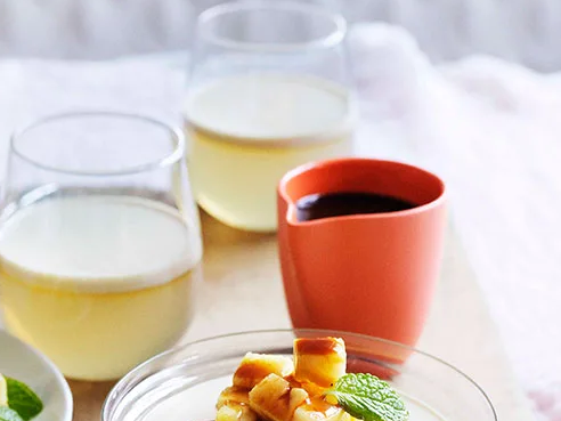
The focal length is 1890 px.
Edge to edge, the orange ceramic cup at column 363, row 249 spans 72 millimetres.
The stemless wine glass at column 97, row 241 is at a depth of 793 millimetres.
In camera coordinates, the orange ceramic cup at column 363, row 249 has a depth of 773 millimetres.
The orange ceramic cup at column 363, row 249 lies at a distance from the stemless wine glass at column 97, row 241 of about 112 millimetres.
